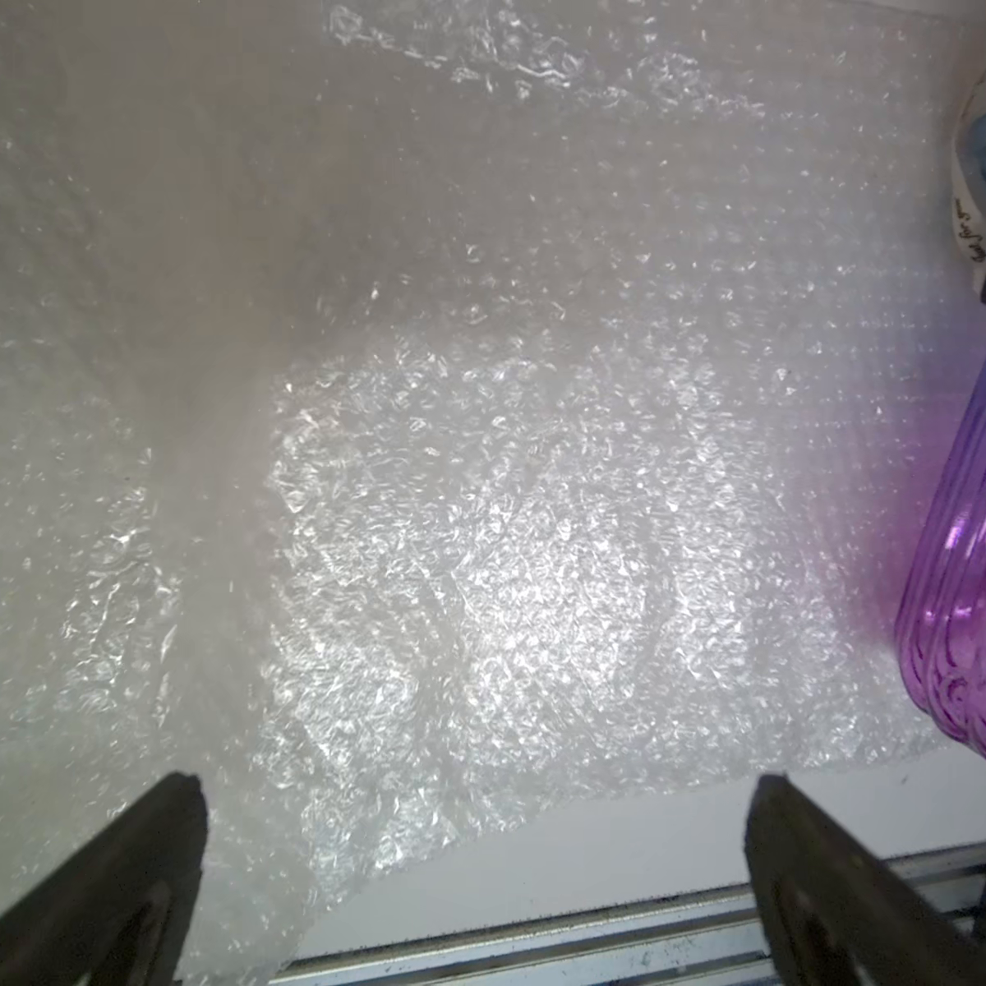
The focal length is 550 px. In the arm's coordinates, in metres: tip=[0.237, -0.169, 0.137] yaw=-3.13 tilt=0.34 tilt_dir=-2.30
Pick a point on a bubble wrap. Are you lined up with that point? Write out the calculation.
Bubble wrap: pixel (457, 513)
Spot straight below the gripper: (402, 560)
Gap right in the picture ≈ 0.021 m
Gap up in the picture ≈ 0.016 m
Picture right, in the arm's axes = (cos(yaw), sin(yaw)) = (cos(-3.13), sin(-3.13)) = (-1.000, -0.012)
Picture up, in the arm's axes = (-sin(yaw), cos(yaw)) = (0.012, -1.000)
Move = gap right × picture right + gap up × picture up = 0.021 × (-1.000, -0.012) + 0.016 × (0.012, -1.000) = (-0.021, -0.016) m
New position = tip + move = (0.237, -0.169) + (-0.021, -0.016) = (0.216, -0.185) m
Distance to move = √((-0.021)² + (-0.016)²) = 0.026 m
Lined up (within 0.02 m)? 0.026 ≥ 0.02, so no
